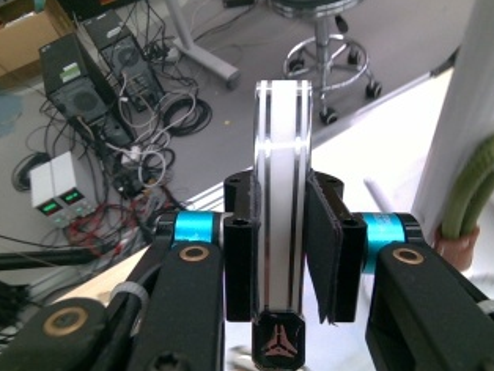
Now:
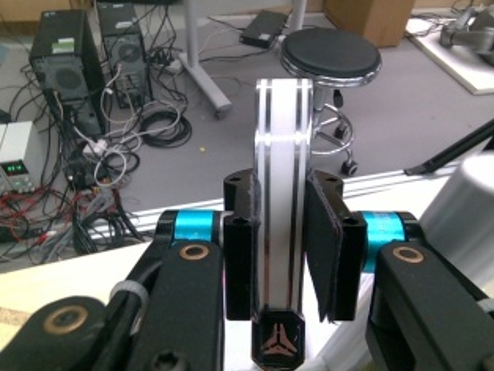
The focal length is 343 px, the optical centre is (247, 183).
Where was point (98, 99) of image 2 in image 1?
[117, 111]
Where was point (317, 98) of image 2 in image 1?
[320, 34]
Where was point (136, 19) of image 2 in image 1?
[122, 23]
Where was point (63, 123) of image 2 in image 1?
[96, 143]
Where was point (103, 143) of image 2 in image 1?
[136, 149]
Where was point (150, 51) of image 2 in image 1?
[145, 48]
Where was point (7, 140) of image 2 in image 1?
[56, 175]
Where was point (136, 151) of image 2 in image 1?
[168, 146]
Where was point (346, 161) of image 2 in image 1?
[369, 84]
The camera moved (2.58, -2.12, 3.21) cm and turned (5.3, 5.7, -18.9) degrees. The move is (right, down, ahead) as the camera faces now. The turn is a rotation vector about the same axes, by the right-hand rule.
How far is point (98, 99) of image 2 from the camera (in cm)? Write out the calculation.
In image 1: (117, 111)
Lens distortion: small
Corrected for the turn = (117, 111) rotated by (-5.3, -5.7, 18.9) degrees = (106, 97)
Disparity in x = 106 − 98 = 8 px, too small to triangulate
Depth ≈ 137.1 cm
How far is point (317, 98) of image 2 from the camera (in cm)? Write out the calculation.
In image 1: (320, 34)
Lens distortion: small
Corrected for the turn = (320, 34) rotated by (-5.3, -5.7, 18.9) degrees = (321, 97)
Disparity in x = 321 − 317 = 4 px, too small to triangulate
Depth ≈ 127.7 cm
